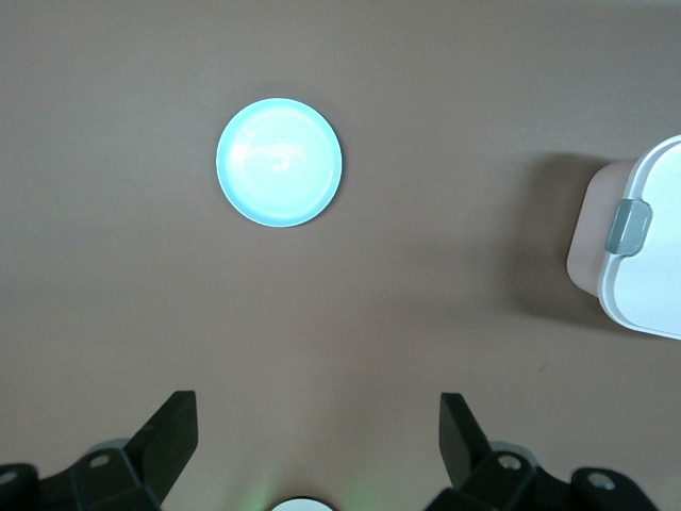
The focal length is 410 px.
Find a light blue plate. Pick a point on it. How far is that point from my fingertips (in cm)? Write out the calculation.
Where the fingertips would meet: pixel (318, 416), depth: about 16.4 cm
Light blue plate: pixel (280, 162), depth: about 61.1 cm
Forward = object depth - fingertip depth = 61.1 - 16.4 = 44.7 cm
Right of the fingertips: about -8.4 cm
Down from the fingertips: about -20.7 cm
Total distance = sqrt(forward^2 + right^2 + down^2) = sqrt(44.7^2 + (-8.4)^2 + (-20.7)^2) = 50.0 cm
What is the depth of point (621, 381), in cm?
67.4
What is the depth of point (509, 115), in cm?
60.4
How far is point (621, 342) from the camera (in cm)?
66.3
